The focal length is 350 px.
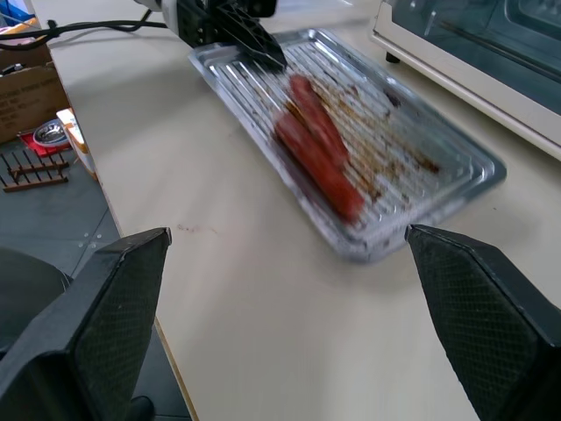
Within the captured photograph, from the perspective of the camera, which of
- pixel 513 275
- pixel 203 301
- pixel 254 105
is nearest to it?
pixel 513 275

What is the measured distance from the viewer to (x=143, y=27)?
1.403ft

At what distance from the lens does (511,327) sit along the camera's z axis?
0.061 m

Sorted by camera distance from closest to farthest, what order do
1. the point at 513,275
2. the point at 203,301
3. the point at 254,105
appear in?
1. the point at 513,275
2. the point at 203,301
3. the point at 254,105

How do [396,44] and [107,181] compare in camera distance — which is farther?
[396,44]

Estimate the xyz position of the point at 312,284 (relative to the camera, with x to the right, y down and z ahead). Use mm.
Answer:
(21, 44, 205)

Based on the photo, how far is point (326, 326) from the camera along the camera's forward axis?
188 millimetres

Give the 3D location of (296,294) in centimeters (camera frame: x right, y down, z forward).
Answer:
(1.2, 4.9, 20.1)

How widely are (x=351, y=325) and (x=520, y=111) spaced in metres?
0.229

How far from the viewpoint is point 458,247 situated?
78mm

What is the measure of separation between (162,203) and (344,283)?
0.134 m

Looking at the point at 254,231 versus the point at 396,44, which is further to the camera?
the point at 396,44

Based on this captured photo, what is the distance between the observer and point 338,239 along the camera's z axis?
205 mm

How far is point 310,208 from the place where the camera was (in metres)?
0.218

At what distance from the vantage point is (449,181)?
249 millimetres

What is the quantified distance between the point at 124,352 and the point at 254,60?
0.306 m

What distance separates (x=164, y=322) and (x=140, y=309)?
0.389ft

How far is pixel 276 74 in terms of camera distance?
12.44 inches

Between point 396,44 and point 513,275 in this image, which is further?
point 396,44

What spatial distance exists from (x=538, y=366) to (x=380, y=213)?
6.80 inches

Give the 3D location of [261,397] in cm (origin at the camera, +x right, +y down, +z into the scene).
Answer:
(-0.7, 9.0, 16.4)

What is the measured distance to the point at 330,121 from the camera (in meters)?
0.258

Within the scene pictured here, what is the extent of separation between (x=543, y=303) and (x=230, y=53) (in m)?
0.320
